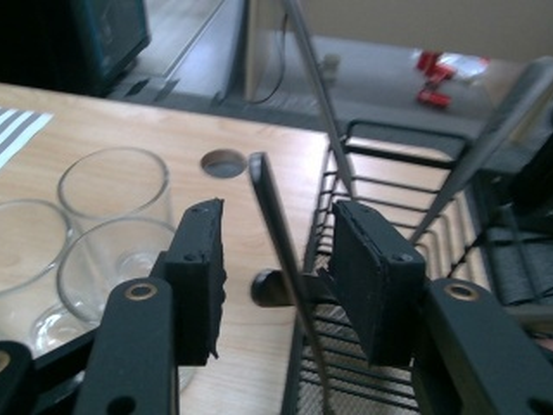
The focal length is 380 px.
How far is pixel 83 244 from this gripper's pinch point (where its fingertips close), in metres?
0.123

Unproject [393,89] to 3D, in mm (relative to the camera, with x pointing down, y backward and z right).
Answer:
(-589, -1912, 575)

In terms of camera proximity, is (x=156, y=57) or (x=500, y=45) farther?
(x=156, y=57)

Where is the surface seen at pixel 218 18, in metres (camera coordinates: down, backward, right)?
(-1.220, -2.387, -0.376)

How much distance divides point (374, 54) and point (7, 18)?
5.846ft

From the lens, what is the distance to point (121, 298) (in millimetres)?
65

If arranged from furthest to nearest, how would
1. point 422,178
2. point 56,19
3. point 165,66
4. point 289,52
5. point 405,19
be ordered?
point 289,52
point 165,66
point 405,19
point 56,19
point 422,178

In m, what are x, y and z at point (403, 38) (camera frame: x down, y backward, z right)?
(-0.627, -1.432, 0.469)

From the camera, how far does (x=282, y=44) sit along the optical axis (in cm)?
148.3

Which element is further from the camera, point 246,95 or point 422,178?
point 246,95

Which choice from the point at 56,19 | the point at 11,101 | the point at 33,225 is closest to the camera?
the point at 33,225

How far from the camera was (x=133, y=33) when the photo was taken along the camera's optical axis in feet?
5.785

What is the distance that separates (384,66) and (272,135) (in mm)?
1876

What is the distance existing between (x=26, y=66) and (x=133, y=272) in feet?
4.830

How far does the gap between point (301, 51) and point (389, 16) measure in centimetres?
138.5

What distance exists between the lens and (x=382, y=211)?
14.57 inches

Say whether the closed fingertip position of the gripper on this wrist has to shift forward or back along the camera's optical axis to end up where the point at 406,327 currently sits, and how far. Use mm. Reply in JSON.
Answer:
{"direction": "back", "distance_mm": 34}

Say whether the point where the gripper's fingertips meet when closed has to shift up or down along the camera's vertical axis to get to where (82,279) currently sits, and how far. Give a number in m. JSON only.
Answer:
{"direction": "down", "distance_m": 0.028}

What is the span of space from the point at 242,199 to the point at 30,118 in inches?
11.20

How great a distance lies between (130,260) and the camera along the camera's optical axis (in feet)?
0.687

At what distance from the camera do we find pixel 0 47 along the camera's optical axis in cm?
125.0

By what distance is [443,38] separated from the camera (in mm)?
1415

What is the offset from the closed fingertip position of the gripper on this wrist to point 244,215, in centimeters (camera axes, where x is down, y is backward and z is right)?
(-0.1, -23.9, -3.1)

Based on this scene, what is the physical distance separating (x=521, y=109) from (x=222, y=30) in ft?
7.737

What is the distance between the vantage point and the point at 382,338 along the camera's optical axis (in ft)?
0.259

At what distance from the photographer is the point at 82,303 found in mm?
173

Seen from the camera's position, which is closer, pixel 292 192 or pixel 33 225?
pixel 33 225
